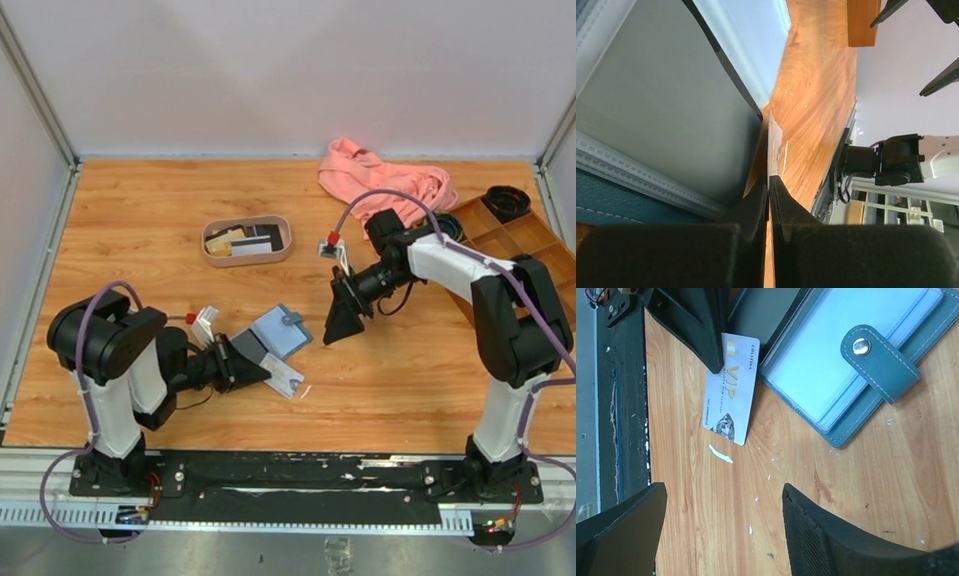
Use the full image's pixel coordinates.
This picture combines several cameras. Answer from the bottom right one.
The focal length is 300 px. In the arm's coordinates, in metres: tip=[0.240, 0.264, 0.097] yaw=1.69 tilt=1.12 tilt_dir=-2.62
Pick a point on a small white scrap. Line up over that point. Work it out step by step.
Small white scrap: pixel (720, 455)
Spot straight below the gripper: (796, 487)
Offset right in the image ≈ -0.075 m
Offset up in the image ≈ 0.028 m
Image right, in the arm's axes = (cos(yaw), sin(yaw)) = (cos(1.69), sin(1.69)) = (-0.119, 0.993)
Image up, in the arm's axes = (-sin(yaw), cos(yaw)) = (-0.993, -0.119)
Move = offset right · image right + offset up · image up = -0.075 · (-0.119, 0.993) + 0.028 · (-0.993, -0.119) = (-0.019, -0.078) m
Target = tip + move = (0.240, 0.264) + (-0.019, -0.078) = (0.221, 0.186) m
Distance to move = √((-0.019)² + (-0.078)²) = 0.080 m
Lined up to begin with (within 0.02 m)? 0.080 ≥ 0.02, so no
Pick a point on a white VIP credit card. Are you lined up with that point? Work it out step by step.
White VIP credit card: pixel (731, 388)
Spot straight below the gripper: (796, 487)
Offset right in the image ≈ -0.052 m
Offset up in the image ≈ 0.082 m
Image right, in the arm's axes = (cos(yaw), sin(yaw)) = (cos(1.69), sin(1.69)) = (-0.119, 0.993)
Image up, in the arm's axes = (-sin(yaw), cos(yaw)) = (-0.993, -0.119)
Move = offset right · image right + offset up · image up = -0.052 · (-0.119, 0.993) + 0.082 · (-0.993, -0.119) = (-0.075, -0.061) m
Target = tip + move = (0.240, 0.264) + (-0.075, -0.061) = (0.165, 0.203) m
Distance to move = √((-0.075)² + (-0.061)²) = 0.097 m
Lined up (within 0.02 m)? 0.097 ≥ 0.02, so no
